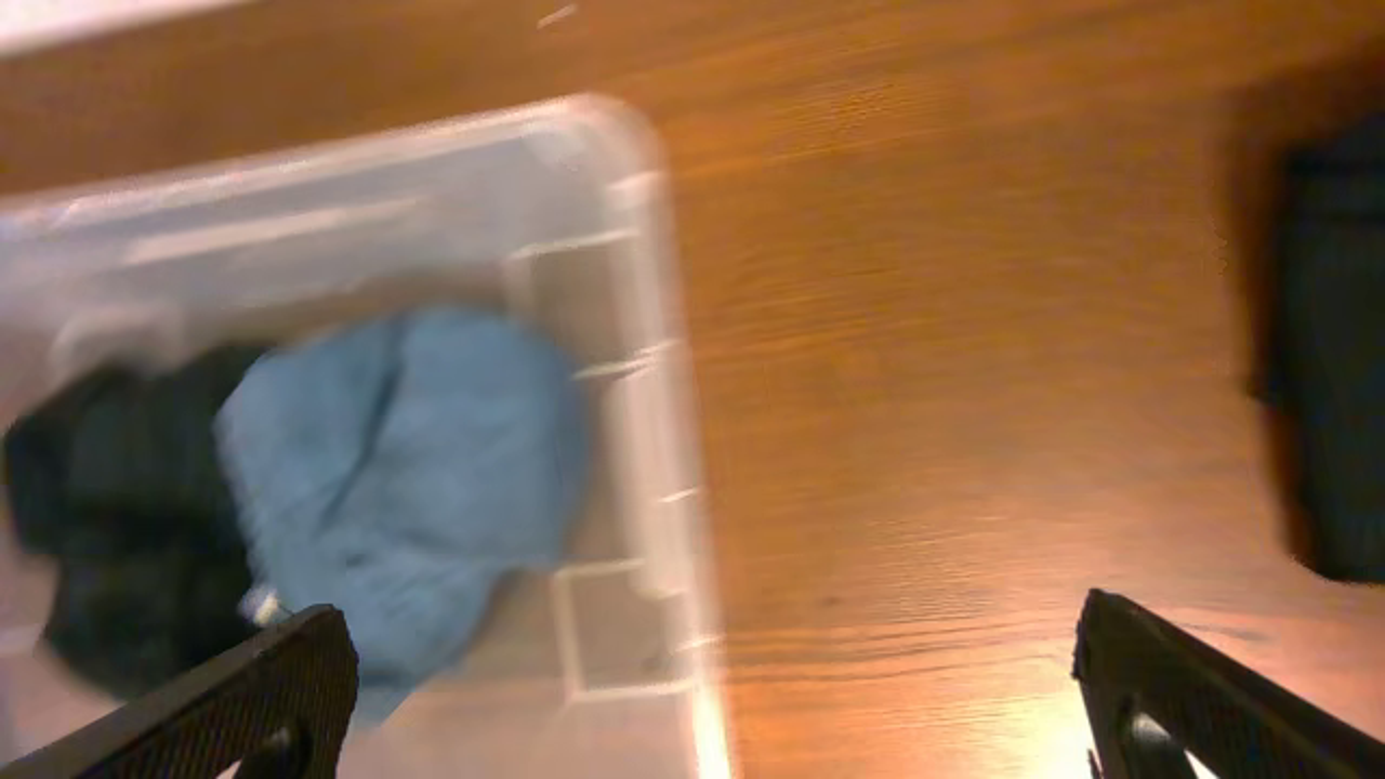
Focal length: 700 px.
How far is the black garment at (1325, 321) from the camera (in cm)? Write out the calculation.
True size: about 20.1 cm
Edges: (1325, 143), (1325, 574)
Size in the image = 574 - 143 = 431 px
Distance = focal length * true size / size in the image = 700 * 20.1 / 431 = 32.6 cm
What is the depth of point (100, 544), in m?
0.36
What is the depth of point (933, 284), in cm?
36.1
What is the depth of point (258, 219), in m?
0.39
